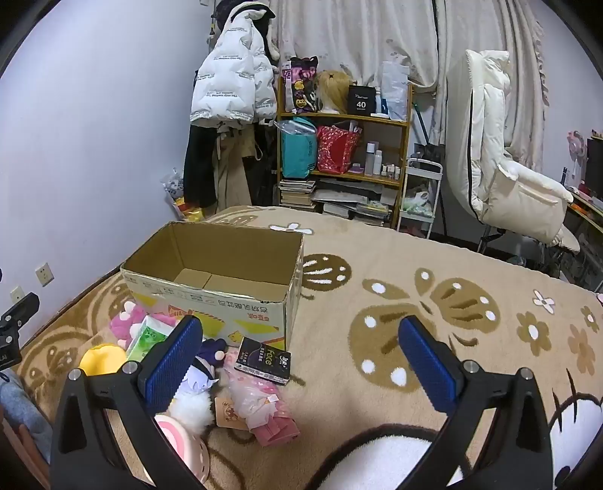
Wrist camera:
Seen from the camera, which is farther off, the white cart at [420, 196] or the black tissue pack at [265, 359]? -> the white cart
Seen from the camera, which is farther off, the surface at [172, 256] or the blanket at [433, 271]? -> the blanket at [433, 271]
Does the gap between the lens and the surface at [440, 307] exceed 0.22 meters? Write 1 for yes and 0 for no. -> 1
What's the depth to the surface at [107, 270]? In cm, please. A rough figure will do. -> around 93 centimeters
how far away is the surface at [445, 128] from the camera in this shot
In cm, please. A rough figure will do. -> around 96 centimeters
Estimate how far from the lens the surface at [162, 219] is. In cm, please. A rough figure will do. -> around 123 centimeters
